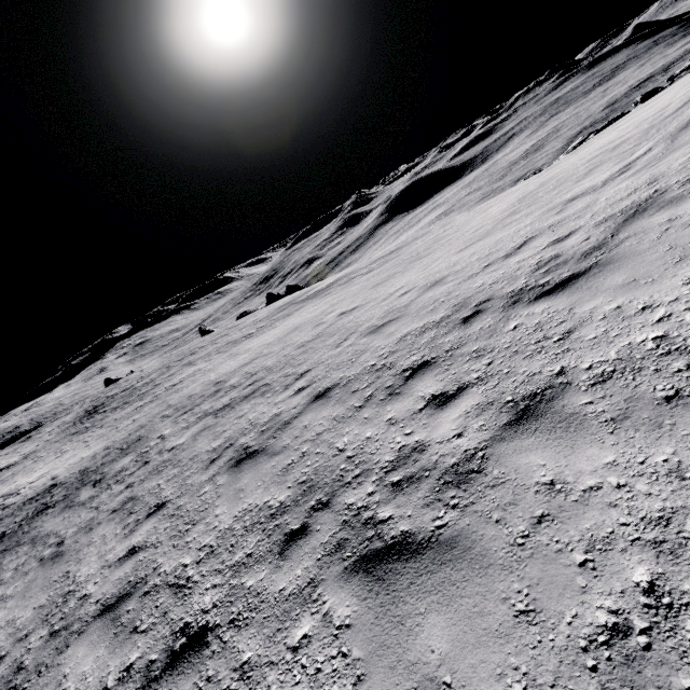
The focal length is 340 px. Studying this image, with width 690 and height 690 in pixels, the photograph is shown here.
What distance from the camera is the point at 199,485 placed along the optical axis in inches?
259

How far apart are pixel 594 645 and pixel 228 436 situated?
7.55 m

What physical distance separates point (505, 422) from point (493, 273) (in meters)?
4.27

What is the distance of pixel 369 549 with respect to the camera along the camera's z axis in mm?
3039

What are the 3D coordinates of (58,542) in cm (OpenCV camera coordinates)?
(-714, 493, 860)

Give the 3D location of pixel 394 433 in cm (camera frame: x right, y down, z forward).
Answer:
(61, 110, 426)

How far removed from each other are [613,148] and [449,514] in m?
11.6

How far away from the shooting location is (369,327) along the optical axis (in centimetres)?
882

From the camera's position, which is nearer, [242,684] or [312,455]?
[242,684]

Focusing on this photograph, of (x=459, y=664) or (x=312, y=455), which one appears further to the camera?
(x=312, y=455)

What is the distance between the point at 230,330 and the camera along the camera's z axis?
31.9 metres

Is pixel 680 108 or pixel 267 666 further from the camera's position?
pixel 680 108

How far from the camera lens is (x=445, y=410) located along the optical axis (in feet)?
13.2

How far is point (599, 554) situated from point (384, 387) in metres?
3.59

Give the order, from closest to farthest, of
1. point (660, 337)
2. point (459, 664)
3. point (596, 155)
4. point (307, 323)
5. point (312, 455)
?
point (459, 664) < point (660, 337) < point (312, 455) < point (596, 155) < point (307, 323)

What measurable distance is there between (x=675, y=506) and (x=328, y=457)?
3521 mm

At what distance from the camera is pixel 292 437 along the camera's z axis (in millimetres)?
5914

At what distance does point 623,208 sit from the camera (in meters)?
5.45

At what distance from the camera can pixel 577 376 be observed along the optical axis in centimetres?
315

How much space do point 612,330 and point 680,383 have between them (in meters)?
0.99

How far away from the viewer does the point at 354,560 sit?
3.05 m

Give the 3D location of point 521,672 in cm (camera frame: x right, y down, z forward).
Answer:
(91, 169, 178)

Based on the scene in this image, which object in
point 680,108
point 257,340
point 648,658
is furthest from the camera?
point 257,340
